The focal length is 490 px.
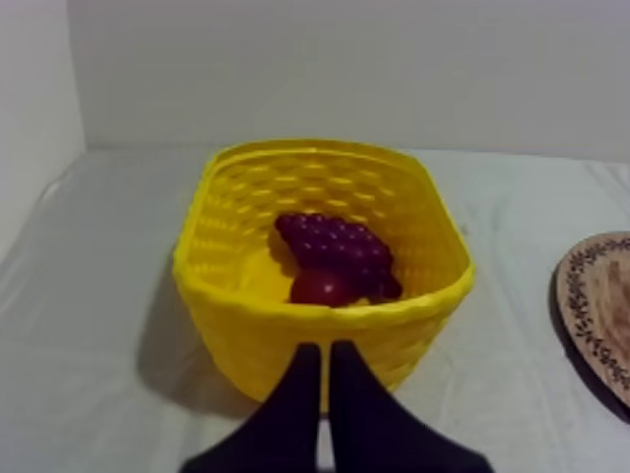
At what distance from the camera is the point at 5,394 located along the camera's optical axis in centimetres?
31.3

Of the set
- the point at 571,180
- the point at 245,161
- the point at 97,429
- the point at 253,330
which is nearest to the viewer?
the point at 253,330

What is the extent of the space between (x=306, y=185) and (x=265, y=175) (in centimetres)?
3.8

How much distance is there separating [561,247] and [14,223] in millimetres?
615

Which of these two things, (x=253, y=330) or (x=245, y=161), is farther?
(x=245, y=161)

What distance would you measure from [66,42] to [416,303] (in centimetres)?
61.0

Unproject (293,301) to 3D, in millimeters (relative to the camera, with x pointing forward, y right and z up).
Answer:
(377, -17, -50)

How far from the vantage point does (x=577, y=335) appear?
1.158ft

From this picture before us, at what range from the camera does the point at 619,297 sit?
393 mm

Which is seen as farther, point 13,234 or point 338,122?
point 338,122

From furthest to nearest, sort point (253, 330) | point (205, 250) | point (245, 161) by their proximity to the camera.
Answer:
point (245, 161) > point (205, 250) > point (253, 330)

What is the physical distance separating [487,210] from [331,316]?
35.9 cm

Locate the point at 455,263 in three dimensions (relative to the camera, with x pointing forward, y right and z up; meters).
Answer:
(0.298, 0.089, -0.017)

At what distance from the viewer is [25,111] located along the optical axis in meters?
0.502

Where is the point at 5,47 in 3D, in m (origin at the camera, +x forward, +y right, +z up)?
(0.440, -0.351, 0.216)

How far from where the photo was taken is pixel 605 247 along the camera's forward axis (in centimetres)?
45.6

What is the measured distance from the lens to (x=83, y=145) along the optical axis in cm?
67.4

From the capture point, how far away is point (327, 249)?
0.394 meters

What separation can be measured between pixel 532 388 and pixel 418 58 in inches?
17.73

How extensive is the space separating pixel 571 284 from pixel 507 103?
32.7cm

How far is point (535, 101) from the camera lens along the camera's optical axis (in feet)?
2.065

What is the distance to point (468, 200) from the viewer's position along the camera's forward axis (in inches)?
21.82

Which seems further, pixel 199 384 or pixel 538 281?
pixel 538 281
